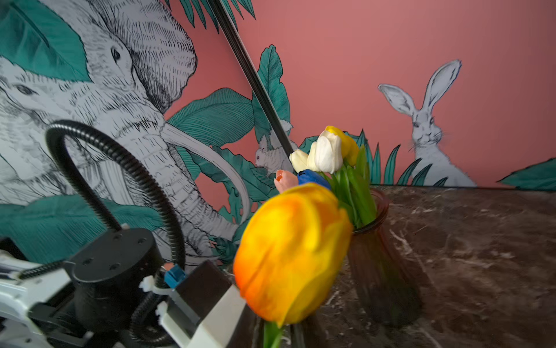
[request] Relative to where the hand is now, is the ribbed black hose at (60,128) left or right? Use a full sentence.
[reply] The ribbed black hose at (60,128) is positioned to the gripper's left.
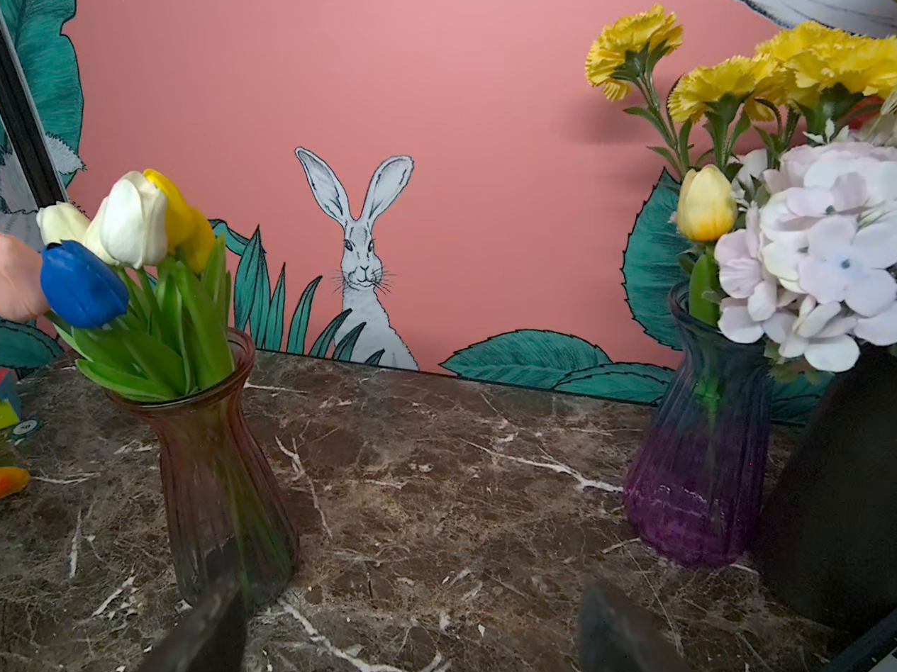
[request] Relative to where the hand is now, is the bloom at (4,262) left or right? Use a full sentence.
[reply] The bloom at (4,262) is positioned to the gripper's left.
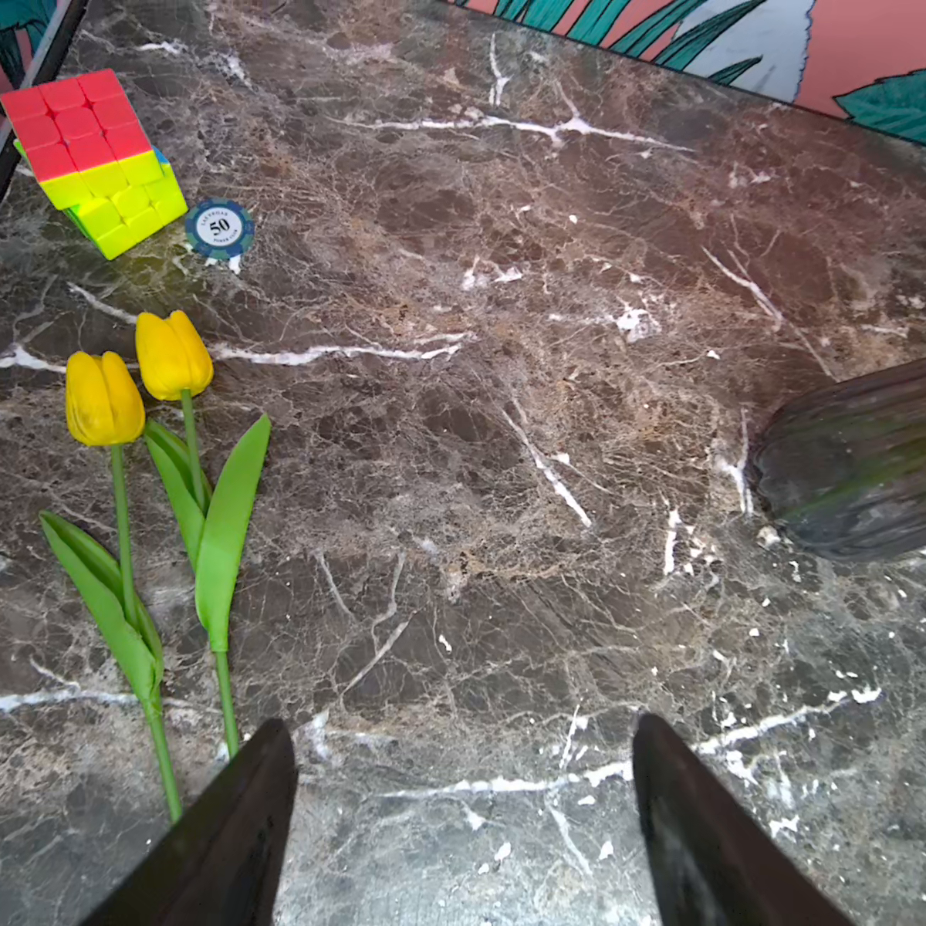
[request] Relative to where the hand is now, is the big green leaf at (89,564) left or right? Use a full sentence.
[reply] The big green leaf at (89,564) is positioned to the gripper's left.
